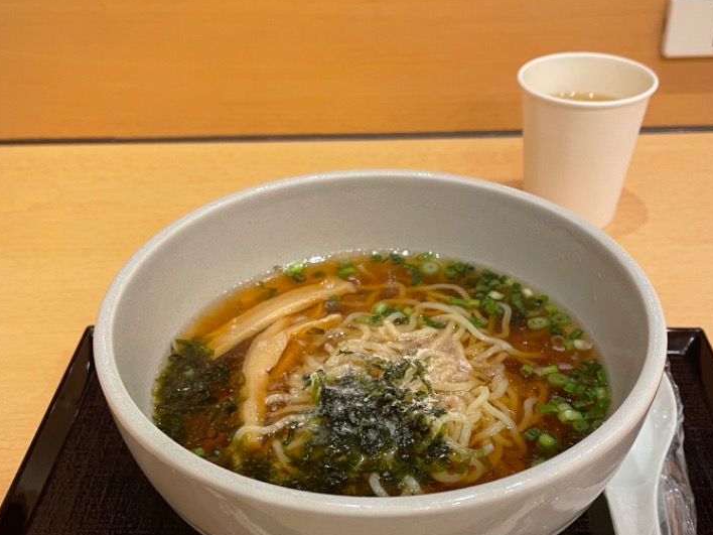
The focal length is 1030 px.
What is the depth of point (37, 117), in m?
0.670
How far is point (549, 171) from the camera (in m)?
0.534
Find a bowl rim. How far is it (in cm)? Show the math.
Location: (377, 503)
Endpoints: (98, 370), (665, 366)
Apparent size = √((665 - 98)² + (370 - 366)²) = 567 px
Actual size ≈ 16.3 cm
Depth = focal length × actual size / apparent size = 1030 × 16.3 / 567 = 29.6 cm
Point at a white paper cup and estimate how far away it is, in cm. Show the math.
Location: (582, 127)
Endpoints: (573, 211), (590, 51)
Apparent size = √((590 - 573)² + (211 - 51)²) = 161 px
Actual size ≈ 8.3 cm
Depth = focal length × actual size / apparent size = 1030 × 8.3 / 161 = 53.1 cm
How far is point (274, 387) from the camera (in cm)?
39.8
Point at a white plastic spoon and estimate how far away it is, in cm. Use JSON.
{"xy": [646, 509], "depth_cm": 34.9}
